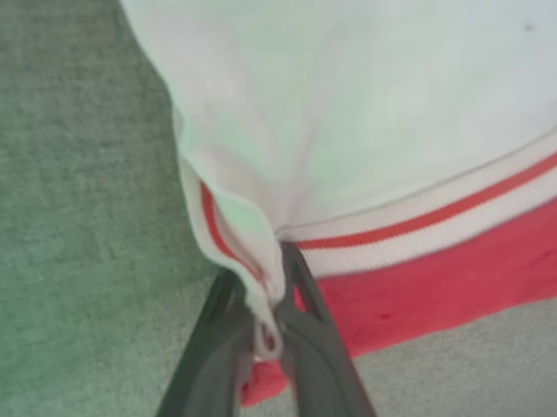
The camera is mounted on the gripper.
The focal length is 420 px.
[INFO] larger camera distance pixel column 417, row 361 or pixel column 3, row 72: Pixel column 417, row 361
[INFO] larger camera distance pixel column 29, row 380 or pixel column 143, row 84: Pixel column 29, row 380
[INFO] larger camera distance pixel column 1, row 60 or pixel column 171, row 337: Pixel column 171, row 337
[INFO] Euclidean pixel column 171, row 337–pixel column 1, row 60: 6.3 cm
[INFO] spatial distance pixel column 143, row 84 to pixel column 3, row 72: 2.0 cm
